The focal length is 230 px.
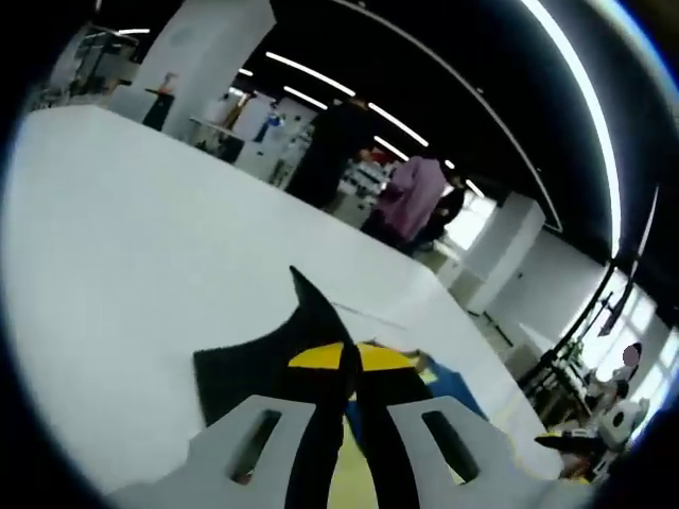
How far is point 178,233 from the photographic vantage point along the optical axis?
305 mm

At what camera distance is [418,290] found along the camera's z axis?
2.501 feet

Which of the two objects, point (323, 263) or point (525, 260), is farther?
point (525, 260)

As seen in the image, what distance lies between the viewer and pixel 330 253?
2.008ft

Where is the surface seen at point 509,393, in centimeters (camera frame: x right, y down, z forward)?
(46.1, 41.4, 42.0)

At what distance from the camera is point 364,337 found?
1.225ft

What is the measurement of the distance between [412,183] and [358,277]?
1280 millimetres

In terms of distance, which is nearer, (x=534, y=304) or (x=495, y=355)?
(x=495, y=355)

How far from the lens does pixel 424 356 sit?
394 mm

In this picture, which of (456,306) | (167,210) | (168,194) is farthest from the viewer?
(456,306)

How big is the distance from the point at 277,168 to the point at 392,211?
1246 mm

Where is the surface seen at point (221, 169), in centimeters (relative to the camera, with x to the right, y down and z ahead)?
(-47.2, -29.6, 70.0)

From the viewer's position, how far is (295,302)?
13.99 inches

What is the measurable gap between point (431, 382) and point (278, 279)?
332mm

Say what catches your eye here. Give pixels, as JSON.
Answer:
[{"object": "white table", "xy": [127, 244]}, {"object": "dark sleeve", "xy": [239, 371]}]

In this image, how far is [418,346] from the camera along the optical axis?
0.439 metres

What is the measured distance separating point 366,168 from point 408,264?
5.022m

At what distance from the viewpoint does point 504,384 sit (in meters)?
0.457
